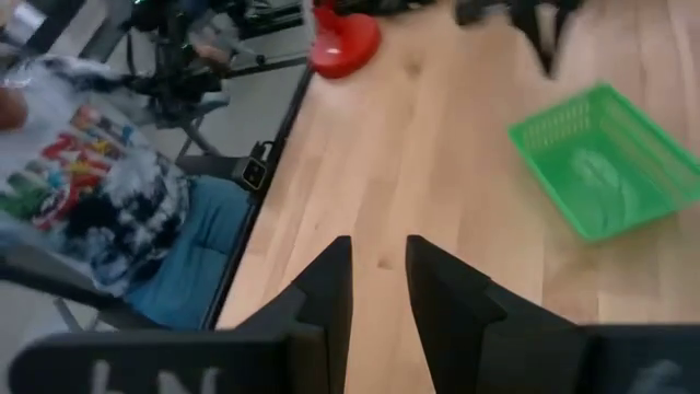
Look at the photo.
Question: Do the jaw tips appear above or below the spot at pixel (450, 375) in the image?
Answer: above

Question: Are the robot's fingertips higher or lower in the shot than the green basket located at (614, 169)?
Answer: lower

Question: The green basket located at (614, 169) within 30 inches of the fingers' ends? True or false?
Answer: true

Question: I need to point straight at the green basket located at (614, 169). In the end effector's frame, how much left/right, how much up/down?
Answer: 11.0 inches right and 2.0 inches down

